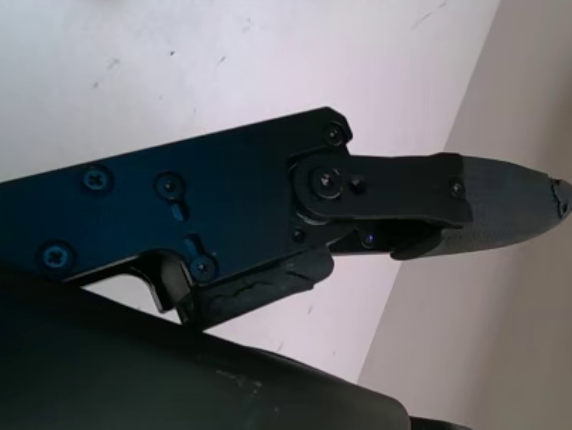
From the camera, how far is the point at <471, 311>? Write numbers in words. six hundred ninety millimetres
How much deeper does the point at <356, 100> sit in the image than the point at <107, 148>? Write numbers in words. two hundred thirty-five millimetres
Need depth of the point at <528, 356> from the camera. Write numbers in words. six hundred forty-one millimetres
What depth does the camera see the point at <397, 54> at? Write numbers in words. five hundred ninety-seven millimetres
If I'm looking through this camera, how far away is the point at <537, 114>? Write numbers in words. seven hundred seventy-one millimetres
